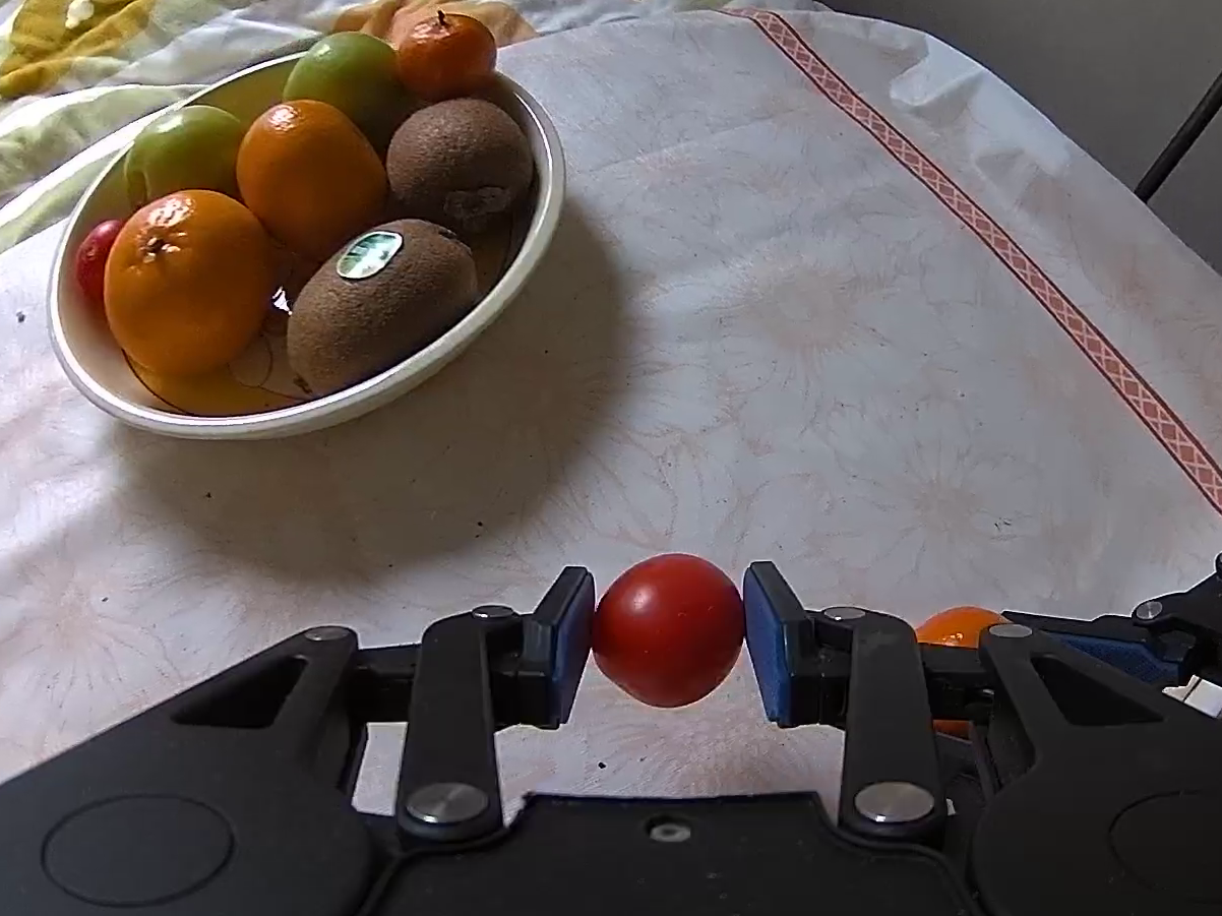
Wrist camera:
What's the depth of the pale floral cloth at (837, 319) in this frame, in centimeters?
27.5 centimeters
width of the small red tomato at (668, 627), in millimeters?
30 millimeters
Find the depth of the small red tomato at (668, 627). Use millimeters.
141 millimeters
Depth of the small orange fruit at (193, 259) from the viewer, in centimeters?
19.3 centimeters
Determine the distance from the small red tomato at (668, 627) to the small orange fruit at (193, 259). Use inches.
6.9 inches
